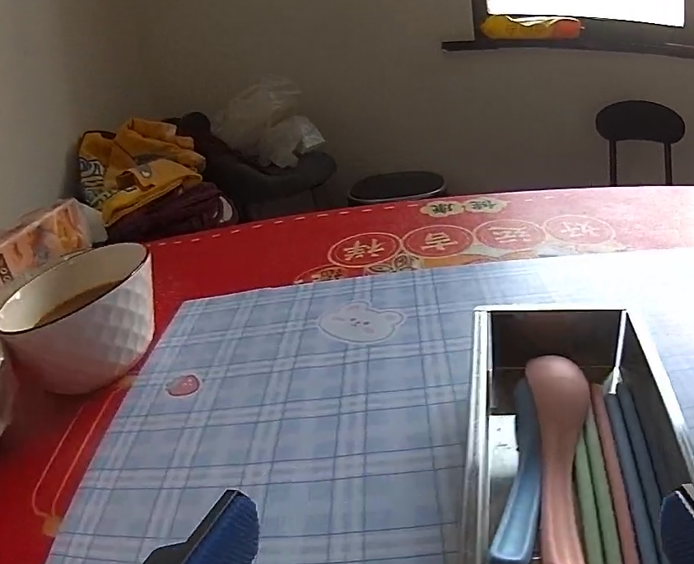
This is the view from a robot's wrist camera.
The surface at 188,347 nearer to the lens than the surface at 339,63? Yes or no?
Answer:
Yes.
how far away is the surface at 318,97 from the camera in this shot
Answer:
It's roughly 124.7 cm from the lens.
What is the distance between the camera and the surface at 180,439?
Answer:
Looks like 29.2 cm.
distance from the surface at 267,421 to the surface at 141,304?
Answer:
15.3 cm
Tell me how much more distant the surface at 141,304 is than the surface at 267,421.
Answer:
My estimate is 8.0 cm.
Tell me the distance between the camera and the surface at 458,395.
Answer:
28.2 cm or so.
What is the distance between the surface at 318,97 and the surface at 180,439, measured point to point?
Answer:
About 111.0 cm.
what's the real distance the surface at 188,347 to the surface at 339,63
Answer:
Looks like 102.0 cm.
